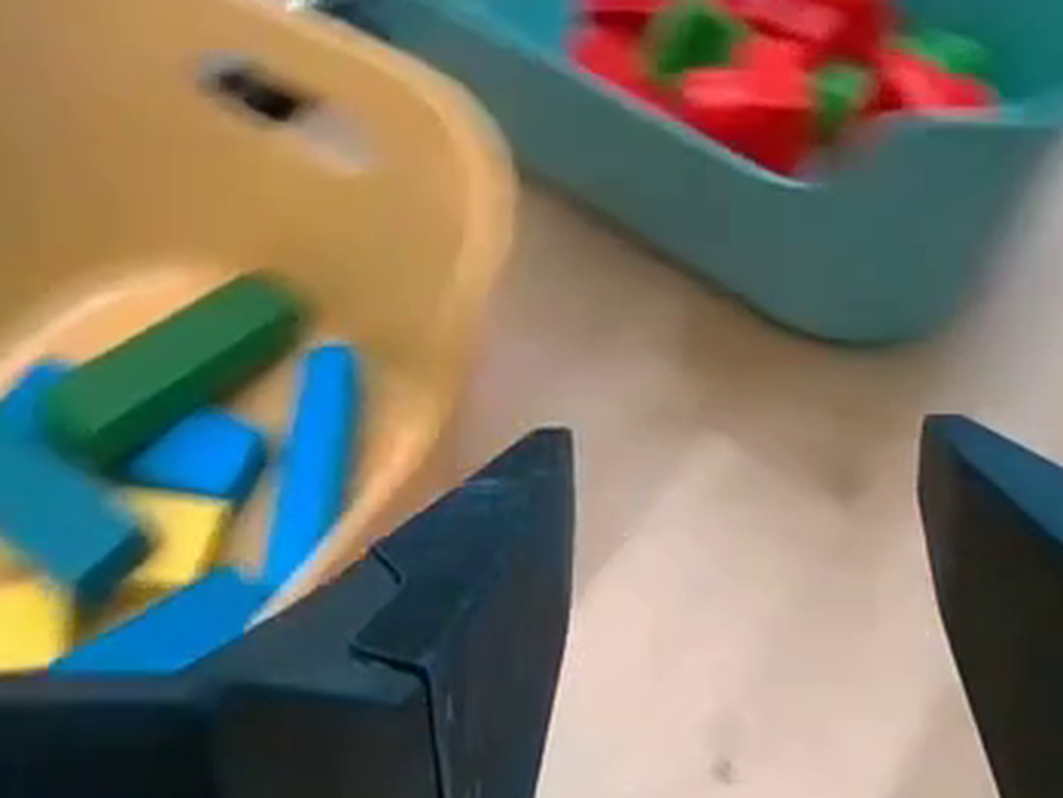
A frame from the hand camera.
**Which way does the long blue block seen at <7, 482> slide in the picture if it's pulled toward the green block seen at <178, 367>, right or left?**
right

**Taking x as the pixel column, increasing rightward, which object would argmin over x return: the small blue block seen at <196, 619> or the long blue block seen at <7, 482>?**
the long blue block

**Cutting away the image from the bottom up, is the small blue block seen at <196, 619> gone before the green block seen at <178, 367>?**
yes

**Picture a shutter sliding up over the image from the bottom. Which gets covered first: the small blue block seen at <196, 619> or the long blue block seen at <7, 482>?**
the small blue block

